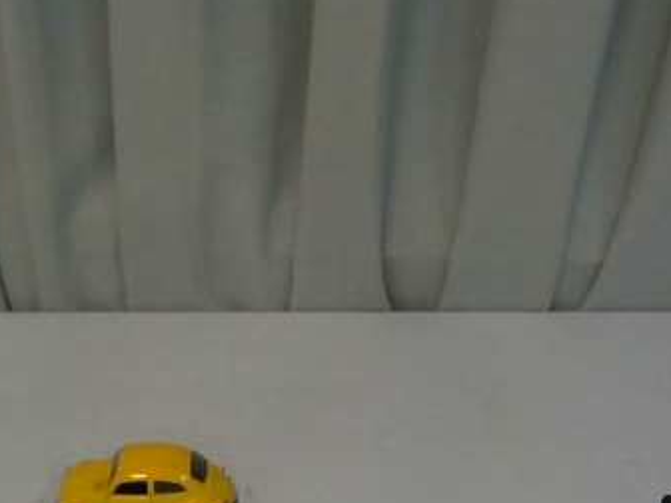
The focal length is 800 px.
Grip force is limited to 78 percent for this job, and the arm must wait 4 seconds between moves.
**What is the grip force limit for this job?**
78 percent

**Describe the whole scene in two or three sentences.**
A yellow toy car sits on a plain, light grey surface, partly cut off by the bottom of the photo. Behind the surface hangs a grey-green curtain with wide vertical folds. Most of the surface is empty, apart from a small dark bit of something at the bottom right corner.

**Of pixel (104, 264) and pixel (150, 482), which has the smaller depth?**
Pixel (150, 482).

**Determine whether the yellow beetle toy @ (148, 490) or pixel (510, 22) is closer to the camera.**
The yellow beetle toy @ (148, 490).

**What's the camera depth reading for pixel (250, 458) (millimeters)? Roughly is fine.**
~512 mm.

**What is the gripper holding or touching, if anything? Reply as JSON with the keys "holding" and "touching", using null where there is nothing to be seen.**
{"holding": null, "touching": null}

